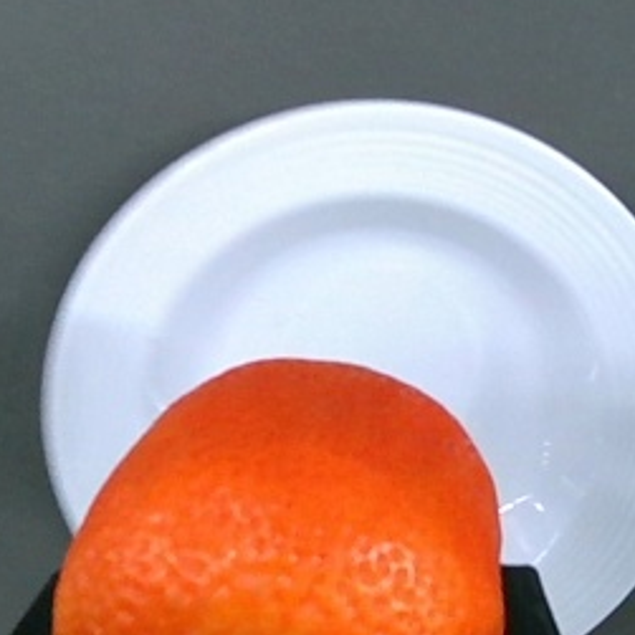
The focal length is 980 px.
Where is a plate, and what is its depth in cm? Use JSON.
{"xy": [411, 241], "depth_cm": 32.8}
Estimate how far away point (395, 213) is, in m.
0.32
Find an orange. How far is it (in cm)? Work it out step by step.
Position in the image: (282, 595)
Edge pixels: (54, 609), (502, 609)
Apparent span = 502 - 54 = 448 px
True span ≈ 5.9 cm
Distance from the camera = focal length × true span / apparent span = 980 × 5.9 / 448 = 12.9 cm
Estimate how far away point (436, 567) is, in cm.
12.6
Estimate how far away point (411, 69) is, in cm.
33.2
